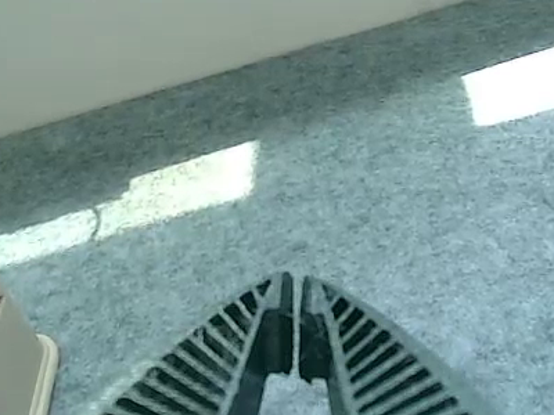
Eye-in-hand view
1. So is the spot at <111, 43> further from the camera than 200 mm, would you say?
yes
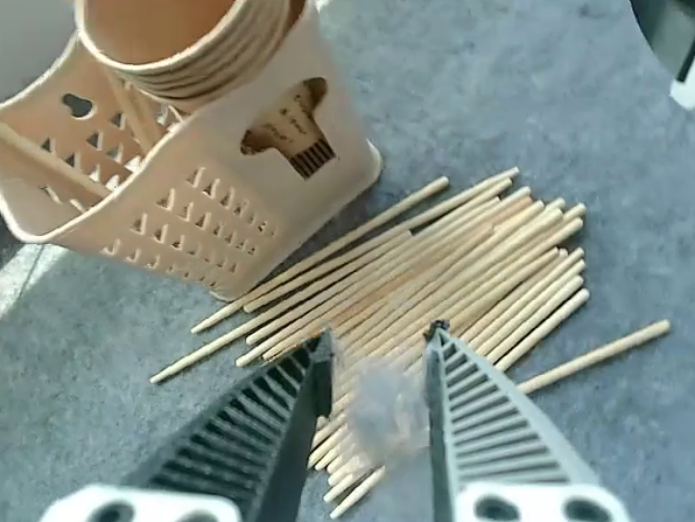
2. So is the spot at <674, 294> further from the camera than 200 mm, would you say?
yes
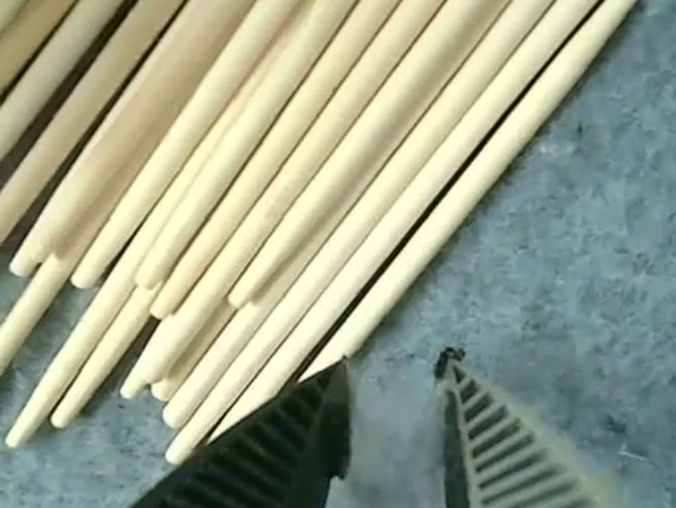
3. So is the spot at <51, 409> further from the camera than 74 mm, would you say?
yes
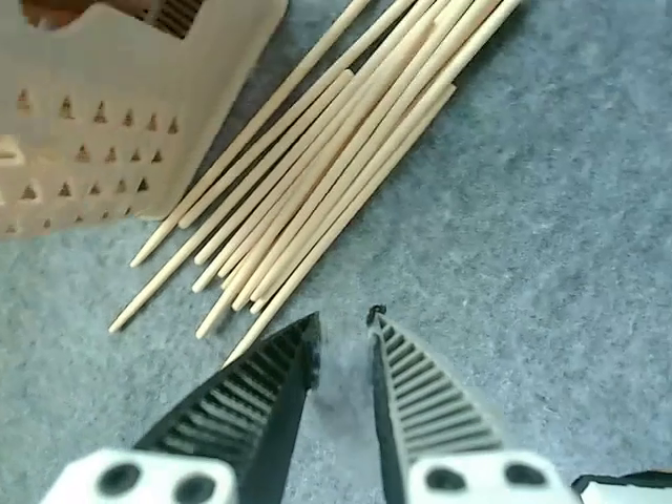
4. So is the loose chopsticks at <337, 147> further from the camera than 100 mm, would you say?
yes
